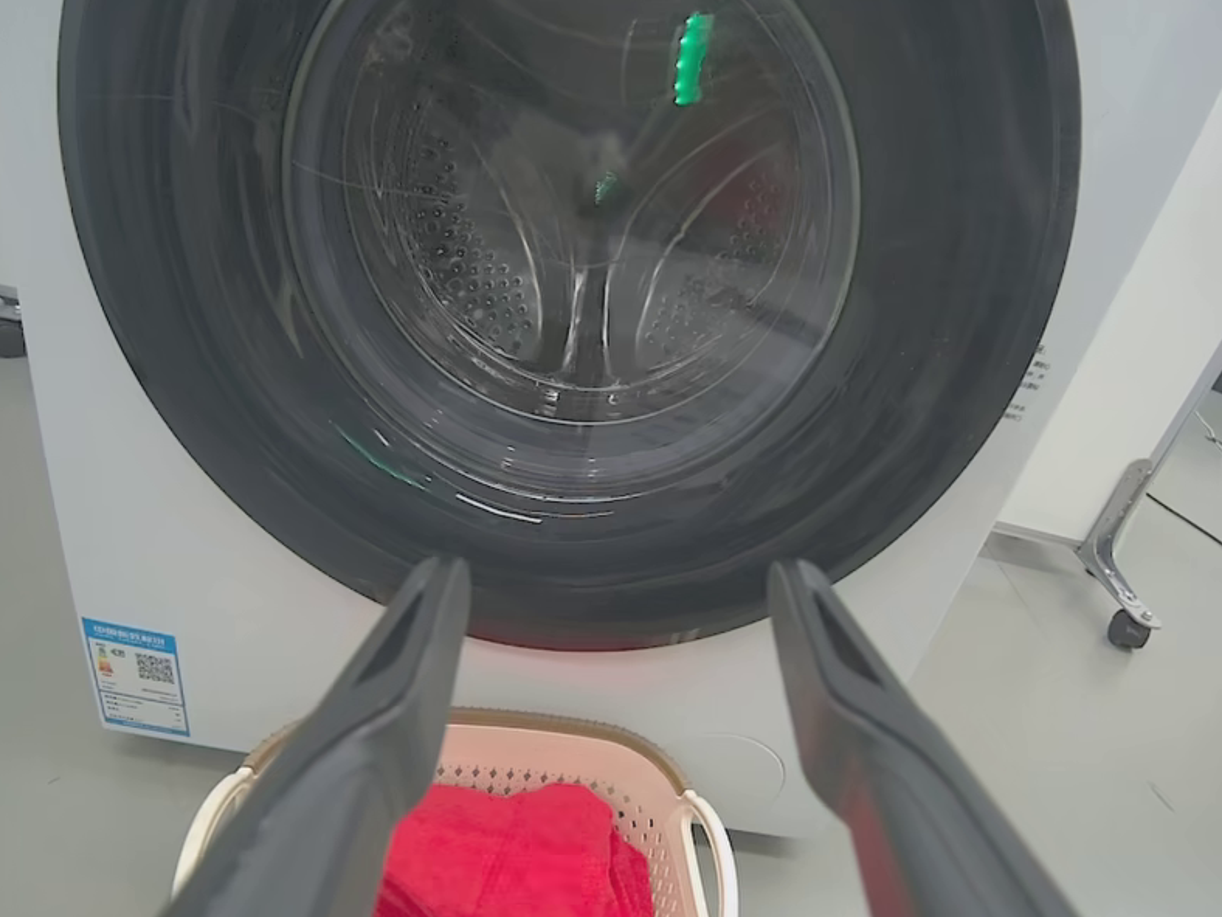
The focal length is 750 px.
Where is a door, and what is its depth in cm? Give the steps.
Location: (959, 222)
Edge pixels: (93, 280), (1058, 280)
Apparent size = 1058 - 93 = 965 px
Actual size ~ 47.4 cm
Depth = focal length * actual size / apparent size = 750 * 47.4 / 965 = 36.8 cm
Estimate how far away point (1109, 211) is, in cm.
37.6
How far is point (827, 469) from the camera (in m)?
0.410
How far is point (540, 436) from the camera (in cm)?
46.8
